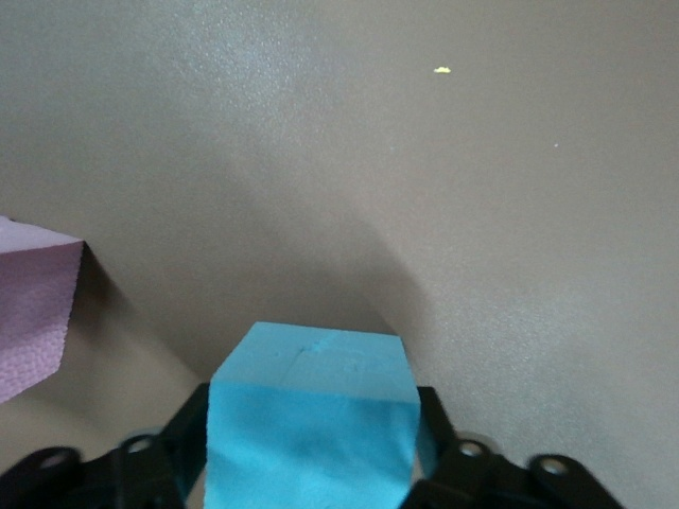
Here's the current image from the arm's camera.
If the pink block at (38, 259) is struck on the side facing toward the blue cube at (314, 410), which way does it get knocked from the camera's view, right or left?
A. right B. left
B
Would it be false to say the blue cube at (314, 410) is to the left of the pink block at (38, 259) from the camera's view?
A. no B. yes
B
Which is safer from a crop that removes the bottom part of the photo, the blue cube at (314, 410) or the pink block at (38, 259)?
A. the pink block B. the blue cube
A
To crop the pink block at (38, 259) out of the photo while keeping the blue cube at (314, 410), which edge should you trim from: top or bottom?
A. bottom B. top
B
